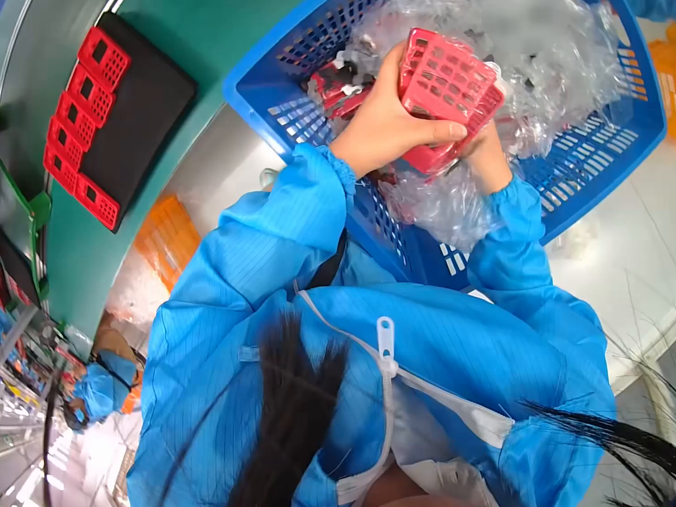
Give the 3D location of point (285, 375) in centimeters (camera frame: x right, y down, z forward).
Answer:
(-3.2, 7.6, 16.0)

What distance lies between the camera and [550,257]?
93.1 centimetres

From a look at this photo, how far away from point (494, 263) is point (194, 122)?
460 mm

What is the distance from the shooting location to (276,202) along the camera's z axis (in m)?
0.22

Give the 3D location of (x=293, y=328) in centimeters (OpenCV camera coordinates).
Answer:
(-2.8, 4.8, 17.4)

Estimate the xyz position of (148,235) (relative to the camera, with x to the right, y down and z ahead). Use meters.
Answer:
(-0.832, -0.074, 1.018)

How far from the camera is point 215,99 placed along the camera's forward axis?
33.5 cm

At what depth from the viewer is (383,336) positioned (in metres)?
0.16

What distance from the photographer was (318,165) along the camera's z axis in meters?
0.23

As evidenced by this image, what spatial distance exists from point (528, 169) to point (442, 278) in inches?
12.32

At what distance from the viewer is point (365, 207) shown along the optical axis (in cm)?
44.2

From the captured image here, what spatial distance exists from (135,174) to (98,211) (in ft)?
0.44

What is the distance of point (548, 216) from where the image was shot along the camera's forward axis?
14.58 inches

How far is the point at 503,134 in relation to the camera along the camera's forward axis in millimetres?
475

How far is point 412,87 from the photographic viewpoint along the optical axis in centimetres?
20.6
